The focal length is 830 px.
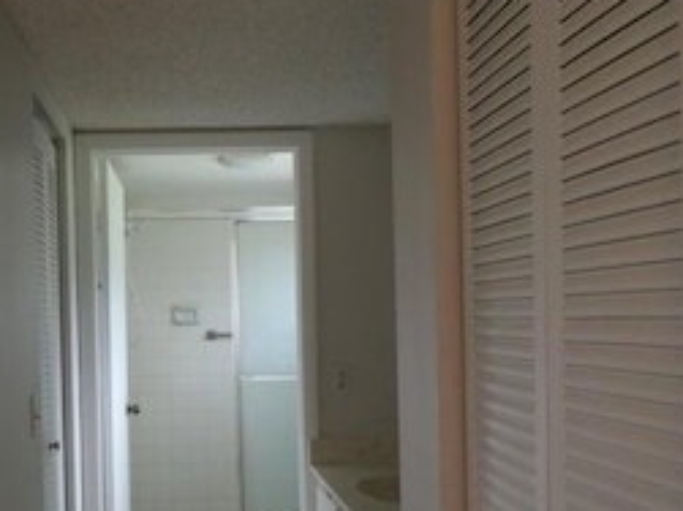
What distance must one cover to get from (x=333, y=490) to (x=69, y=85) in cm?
163

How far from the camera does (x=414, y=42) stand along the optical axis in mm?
1587

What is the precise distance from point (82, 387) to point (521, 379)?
7.68 feet

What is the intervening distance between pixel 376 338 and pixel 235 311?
1.87m

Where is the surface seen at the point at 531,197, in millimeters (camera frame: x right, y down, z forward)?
(243, -73, 1177)

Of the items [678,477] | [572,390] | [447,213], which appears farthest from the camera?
[447,213]

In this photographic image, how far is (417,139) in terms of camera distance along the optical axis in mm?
1577

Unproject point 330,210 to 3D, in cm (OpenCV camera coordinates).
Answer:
(-7, -18, 350)

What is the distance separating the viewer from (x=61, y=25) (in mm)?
2114

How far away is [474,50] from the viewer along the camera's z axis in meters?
1.39

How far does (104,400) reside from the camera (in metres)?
3.30

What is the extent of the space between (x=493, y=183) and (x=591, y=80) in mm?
320

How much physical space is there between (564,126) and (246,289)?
14.0 feet

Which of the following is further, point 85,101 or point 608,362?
point 85,101

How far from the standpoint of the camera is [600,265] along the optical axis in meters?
0.99

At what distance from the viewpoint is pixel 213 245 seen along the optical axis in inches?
205

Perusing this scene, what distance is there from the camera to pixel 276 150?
3.51m

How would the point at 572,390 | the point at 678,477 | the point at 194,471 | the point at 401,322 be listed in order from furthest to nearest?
the point at 194,471
the point at 401,322
the point at 572,390
the point at 678,477

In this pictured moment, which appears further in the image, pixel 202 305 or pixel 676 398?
pixel 202 305

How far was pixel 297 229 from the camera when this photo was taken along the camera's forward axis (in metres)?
3.51

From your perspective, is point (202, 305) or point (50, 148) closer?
point (50, 148)

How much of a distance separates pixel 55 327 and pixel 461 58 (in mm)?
1904

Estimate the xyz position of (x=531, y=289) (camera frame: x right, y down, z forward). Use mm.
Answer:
(246, 50, 1176)
